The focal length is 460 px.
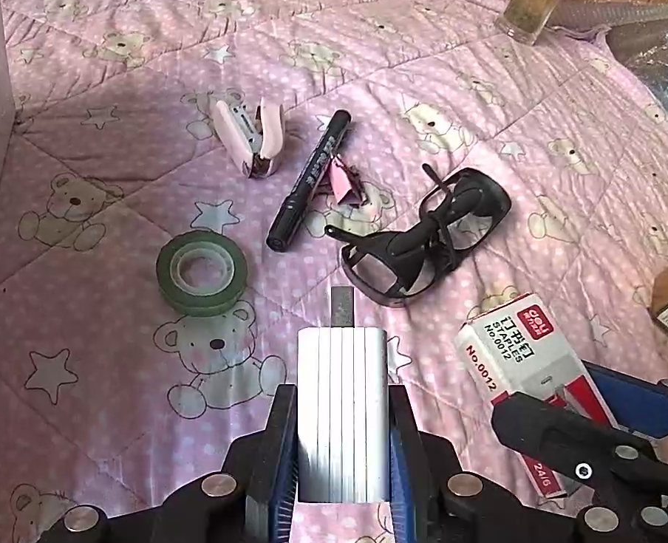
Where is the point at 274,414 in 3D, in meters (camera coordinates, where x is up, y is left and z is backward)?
(-0.034, 0.014, -0.103)

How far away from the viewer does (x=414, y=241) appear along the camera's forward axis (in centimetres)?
25.1

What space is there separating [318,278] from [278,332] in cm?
4.1

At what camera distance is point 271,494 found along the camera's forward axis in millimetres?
76

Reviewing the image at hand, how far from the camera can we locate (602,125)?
491mm

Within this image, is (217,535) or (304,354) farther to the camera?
(304,354)

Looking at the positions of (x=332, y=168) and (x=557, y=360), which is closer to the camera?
(x=557, y=360)

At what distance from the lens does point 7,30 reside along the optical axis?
1.033 feet

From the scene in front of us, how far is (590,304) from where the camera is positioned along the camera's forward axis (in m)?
0.30

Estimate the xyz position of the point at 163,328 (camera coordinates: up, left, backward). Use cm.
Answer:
(-2.8, 8.5, -21.4)

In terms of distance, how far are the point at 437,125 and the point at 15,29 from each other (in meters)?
0.42

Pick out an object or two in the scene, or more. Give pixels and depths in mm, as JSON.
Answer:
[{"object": "white charger plug", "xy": [343, 416], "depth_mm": 98}]

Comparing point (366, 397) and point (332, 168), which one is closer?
point (366, 397)

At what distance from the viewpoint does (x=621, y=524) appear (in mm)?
60

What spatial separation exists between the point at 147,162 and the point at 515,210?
267 millimetres

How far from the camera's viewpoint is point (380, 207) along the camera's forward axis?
11.64 inches

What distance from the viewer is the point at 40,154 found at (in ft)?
0.82

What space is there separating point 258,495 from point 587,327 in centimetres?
28.4
